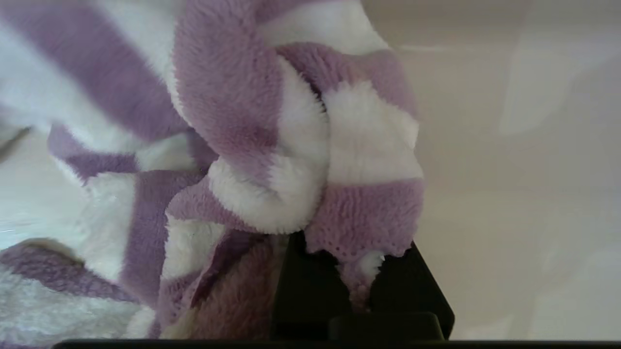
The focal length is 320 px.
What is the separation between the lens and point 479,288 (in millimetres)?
172

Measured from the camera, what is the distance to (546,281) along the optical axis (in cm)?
16.8

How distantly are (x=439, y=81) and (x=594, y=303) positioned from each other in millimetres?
146

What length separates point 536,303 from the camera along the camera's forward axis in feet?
0.560

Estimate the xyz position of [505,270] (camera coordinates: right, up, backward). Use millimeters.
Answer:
(105, -49, -169)

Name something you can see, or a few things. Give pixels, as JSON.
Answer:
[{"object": "towel", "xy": [272, 160]}]

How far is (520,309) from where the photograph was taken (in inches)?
6.78

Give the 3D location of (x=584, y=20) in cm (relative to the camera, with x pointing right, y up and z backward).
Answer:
(12.4, 7.2, -14.2)

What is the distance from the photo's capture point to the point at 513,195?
16.2 centimetres

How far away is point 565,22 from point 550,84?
0.027 m

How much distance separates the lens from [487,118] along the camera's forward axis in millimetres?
156

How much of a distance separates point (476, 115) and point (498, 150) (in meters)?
0.022

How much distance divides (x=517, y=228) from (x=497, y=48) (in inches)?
3.62

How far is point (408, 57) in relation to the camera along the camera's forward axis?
15.2 cm

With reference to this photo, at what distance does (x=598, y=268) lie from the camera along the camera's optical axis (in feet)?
0.539
